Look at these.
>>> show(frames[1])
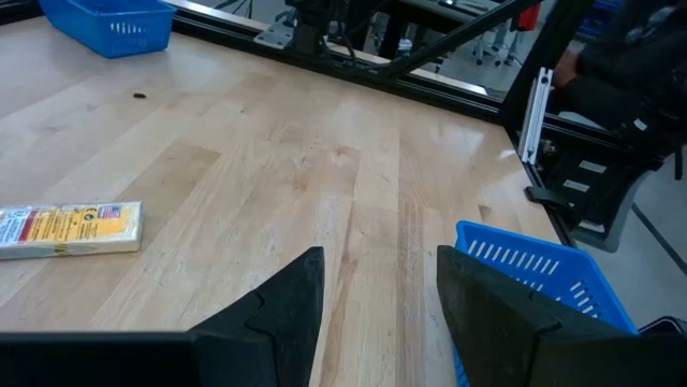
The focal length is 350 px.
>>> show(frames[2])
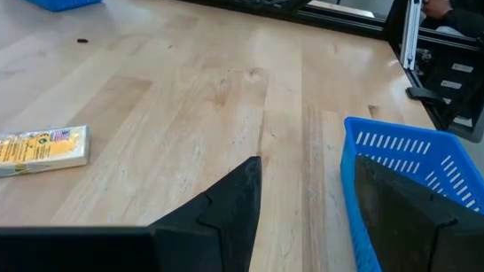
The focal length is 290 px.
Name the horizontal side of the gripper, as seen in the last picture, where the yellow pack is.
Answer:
Left.
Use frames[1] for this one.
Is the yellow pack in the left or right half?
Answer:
Left.
